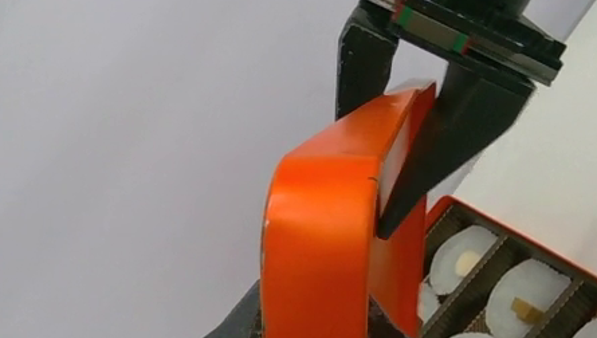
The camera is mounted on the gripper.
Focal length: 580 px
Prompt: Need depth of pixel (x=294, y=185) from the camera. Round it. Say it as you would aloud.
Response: nine centimetres

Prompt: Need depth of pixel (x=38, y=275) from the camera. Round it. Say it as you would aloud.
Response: sixty-one centimetres

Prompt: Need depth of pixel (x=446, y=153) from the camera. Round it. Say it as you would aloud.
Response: twenty-four centimetres

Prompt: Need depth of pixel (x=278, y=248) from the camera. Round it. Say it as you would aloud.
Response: nine centimetres

